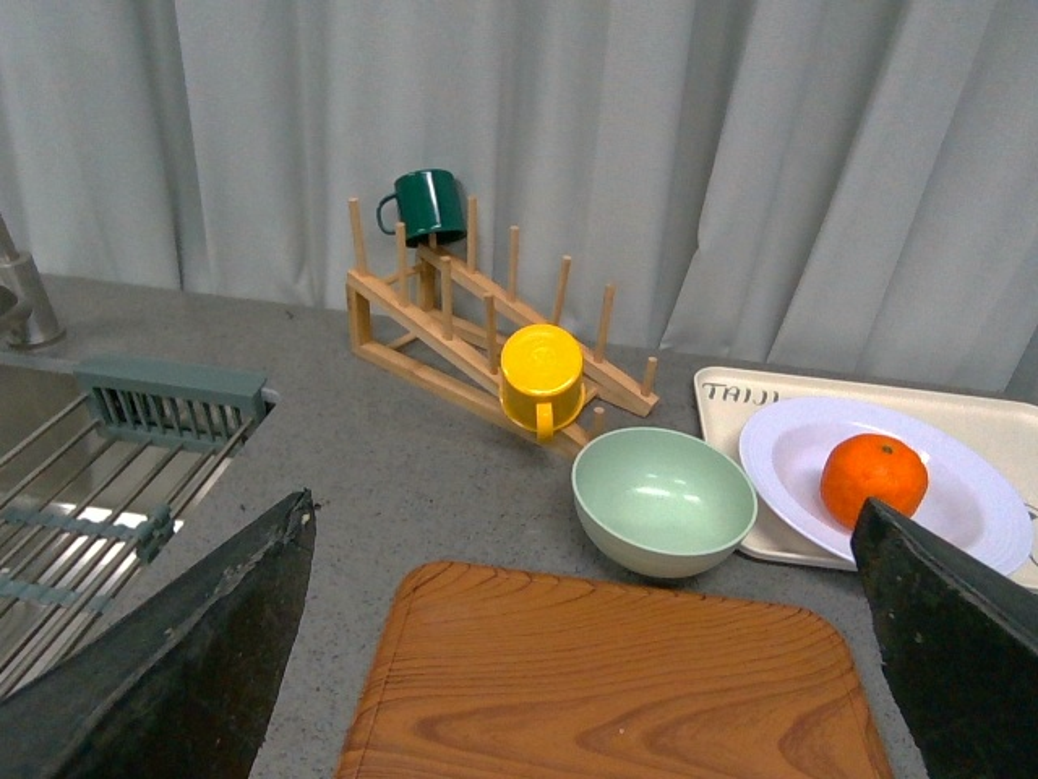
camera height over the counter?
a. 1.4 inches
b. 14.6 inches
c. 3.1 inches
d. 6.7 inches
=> b.
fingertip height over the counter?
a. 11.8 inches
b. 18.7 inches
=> a.
